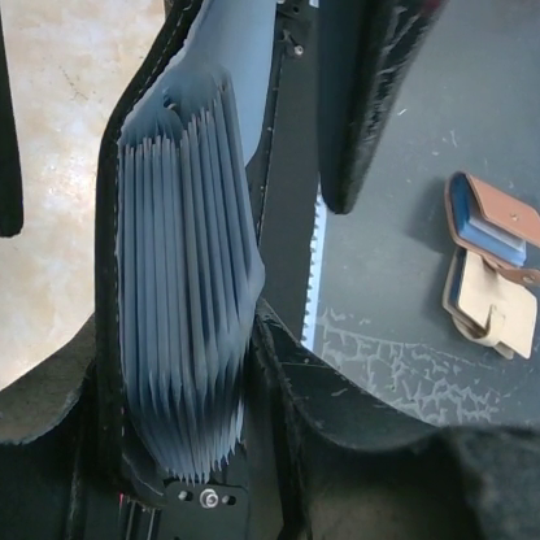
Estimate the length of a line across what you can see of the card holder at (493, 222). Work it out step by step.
Physical size ≈ 7.0 cm
Opposite edges: (482, 257), (513, 197)
Size in pixels = √((513 − 482)² + (257 − 197)²) = 68 px
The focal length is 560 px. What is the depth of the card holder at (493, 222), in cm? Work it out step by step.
Distance = focal length × physical size / size in pixels = 560 × 7.0 / 68 = 57.6 cm
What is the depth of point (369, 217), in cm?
52.3
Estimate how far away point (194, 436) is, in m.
0.096
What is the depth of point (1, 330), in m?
0.373
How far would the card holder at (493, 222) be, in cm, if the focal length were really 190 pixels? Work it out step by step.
Distance = focal length × physical size / size in pixels = 190 × 7.0 / 68 = 19.6 cm
